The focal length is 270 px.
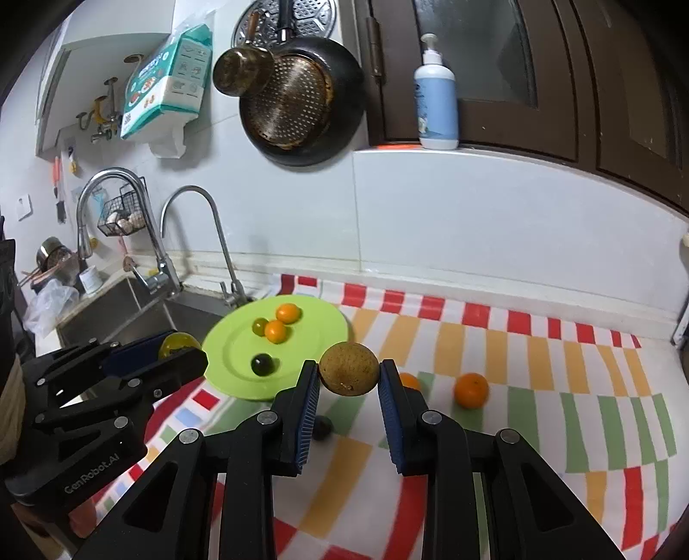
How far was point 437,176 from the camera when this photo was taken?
0.331 meters

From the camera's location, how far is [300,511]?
0.576 ft

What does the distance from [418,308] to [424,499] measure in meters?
0.291

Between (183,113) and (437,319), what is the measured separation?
0.582m

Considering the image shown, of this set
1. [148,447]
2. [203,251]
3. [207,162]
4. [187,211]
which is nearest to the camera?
[148,447]

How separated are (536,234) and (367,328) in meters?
0.295

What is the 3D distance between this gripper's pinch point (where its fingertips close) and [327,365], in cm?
2.2

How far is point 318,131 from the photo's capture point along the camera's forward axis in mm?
316

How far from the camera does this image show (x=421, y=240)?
0.392m

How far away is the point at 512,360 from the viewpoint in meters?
0.302

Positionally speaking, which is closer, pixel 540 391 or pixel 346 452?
pixel 346 452

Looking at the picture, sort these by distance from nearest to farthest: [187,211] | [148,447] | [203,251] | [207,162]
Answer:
[148,447], [207,162], [187,211], [203,251]

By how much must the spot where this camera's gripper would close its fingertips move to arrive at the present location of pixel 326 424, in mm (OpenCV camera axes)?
(-23, 89, 111)

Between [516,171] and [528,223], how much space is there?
0.253 ft

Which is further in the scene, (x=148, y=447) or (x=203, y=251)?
(x=203, y=251)

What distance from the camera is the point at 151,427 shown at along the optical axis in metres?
0.241

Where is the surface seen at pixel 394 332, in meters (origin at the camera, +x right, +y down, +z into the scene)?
(0.066, 0.053, 0.381)

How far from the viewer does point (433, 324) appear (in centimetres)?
38.8

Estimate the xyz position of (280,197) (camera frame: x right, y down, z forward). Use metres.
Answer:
(-0.123, -0.179, 0.444)

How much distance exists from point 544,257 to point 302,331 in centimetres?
39.0

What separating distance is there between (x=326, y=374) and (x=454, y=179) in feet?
1.081

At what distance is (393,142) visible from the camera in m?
0.380

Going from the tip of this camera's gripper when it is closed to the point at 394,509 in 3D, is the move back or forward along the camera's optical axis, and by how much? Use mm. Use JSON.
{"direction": "forward", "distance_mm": 43}

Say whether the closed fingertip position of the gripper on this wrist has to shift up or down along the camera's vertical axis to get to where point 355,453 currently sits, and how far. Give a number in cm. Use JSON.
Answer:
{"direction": "down", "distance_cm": 11.7}

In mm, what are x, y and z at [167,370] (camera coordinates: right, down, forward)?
(-94, 38, 111)

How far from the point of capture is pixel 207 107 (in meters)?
0.382

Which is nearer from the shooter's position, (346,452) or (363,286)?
(346,452)
